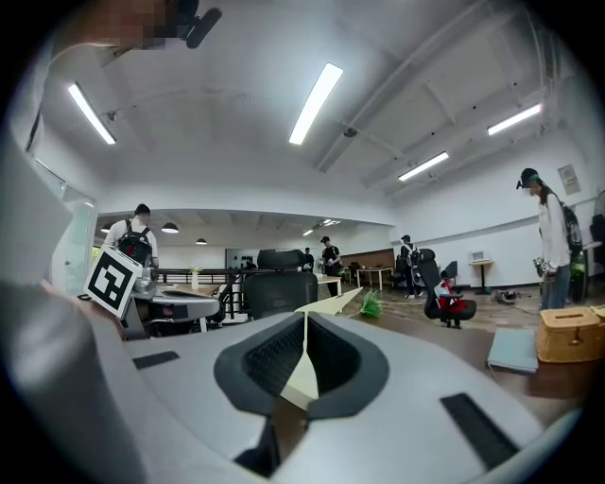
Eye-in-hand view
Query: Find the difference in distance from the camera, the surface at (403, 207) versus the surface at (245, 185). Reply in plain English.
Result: Relative to the surface at (245, 185), the surface at (403, 207) is further back by 1.29 meters.
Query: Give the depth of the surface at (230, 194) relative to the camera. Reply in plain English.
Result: In this image, the depth of the surface at (230, 194) is roughly 2.57 meters.
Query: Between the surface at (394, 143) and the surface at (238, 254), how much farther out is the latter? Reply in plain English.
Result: Relative to the surface at (394, 143), the surface at (238, 254) is further back by 2.30 meters.
